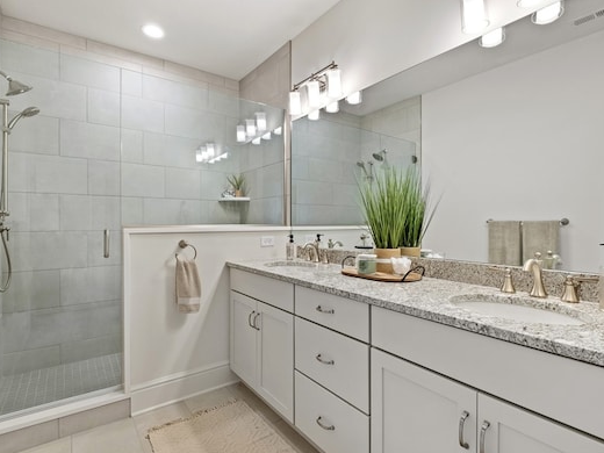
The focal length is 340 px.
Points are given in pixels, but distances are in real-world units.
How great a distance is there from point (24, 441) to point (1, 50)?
2069 millimetres

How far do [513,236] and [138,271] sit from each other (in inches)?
77.5

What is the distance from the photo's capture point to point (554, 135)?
1.25m

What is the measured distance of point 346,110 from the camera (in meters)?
2.25

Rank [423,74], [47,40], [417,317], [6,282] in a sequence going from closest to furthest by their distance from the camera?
[417,317], [423,74], [6,282], [47,40]

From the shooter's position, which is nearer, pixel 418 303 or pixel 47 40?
pixel 418 303

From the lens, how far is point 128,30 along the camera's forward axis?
262 centimetres

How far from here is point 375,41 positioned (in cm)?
206

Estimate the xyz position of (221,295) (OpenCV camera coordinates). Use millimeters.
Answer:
(-548, 471, 2352)

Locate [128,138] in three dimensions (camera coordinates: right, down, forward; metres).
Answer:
(-1.21, -0.61, 2.42)

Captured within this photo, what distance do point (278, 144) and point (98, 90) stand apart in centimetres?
129

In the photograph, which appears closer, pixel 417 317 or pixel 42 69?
pixel 417 317

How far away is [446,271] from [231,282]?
1.39 meters

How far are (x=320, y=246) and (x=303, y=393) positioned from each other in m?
1.07

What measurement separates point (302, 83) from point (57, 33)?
1.89m

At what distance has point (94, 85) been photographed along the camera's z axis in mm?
2290

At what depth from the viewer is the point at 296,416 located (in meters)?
1.63

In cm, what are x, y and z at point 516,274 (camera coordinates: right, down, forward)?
(85, 19, 134)

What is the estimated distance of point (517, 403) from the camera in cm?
82

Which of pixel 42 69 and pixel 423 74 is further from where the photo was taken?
pixel 42 69

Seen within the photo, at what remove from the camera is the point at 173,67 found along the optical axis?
10.2 feet

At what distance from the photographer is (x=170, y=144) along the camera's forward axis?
2.62m

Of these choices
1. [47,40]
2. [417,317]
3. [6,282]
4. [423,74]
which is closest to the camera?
[417,317]
